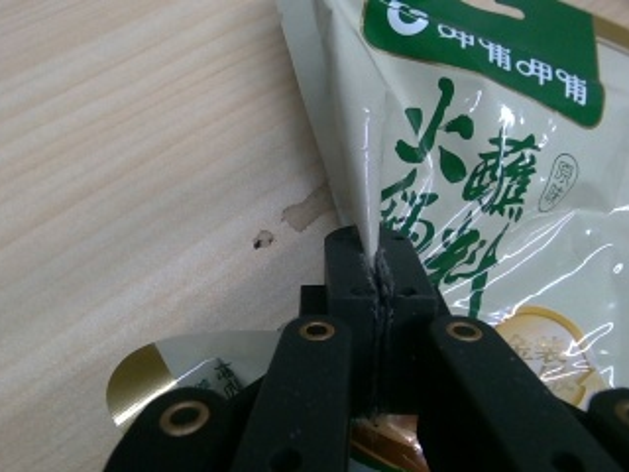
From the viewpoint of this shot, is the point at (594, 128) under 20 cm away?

Yes

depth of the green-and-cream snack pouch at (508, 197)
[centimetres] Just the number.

10.5

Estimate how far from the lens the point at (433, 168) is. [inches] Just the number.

4.1

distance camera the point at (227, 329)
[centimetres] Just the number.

11.1

